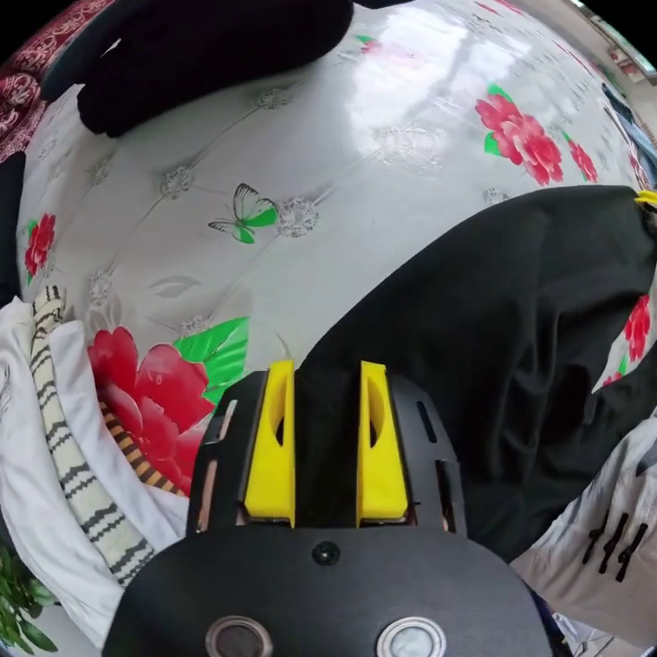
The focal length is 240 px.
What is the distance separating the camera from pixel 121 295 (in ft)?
0.553

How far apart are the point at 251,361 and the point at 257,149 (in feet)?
0.586

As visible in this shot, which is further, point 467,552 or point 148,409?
point 148,409

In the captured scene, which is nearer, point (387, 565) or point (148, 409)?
point (387, 565)

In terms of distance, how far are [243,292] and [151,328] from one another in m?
0.086

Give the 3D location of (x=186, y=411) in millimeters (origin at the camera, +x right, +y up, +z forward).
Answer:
(-118, -65, 173)

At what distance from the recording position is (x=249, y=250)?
17.6cm

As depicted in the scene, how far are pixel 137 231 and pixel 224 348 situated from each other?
0.137 metres

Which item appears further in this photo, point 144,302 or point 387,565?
point 144,302

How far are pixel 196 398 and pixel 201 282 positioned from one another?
9.1 cm

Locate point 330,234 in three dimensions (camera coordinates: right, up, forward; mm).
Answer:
(1, 71, 179)

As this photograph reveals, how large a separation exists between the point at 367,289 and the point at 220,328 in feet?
0.374

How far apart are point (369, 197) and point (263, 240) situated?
89mm

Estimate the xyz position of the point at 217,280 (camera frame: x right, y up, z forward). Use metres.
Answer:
(-0.084, 0.038, 0.175)

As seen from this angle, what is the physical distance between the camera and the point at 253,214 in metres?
0.176

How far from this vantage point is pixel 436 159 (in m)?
0.184

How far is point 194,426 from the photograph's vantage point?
17.4 cm

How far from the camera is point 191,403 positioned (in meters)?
0.173

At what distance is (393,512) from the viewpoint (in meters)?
0.053

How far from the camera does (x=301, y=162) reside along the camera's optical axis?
0.177 metres

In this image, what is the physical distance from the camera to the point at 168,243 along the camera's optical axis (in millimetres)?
172
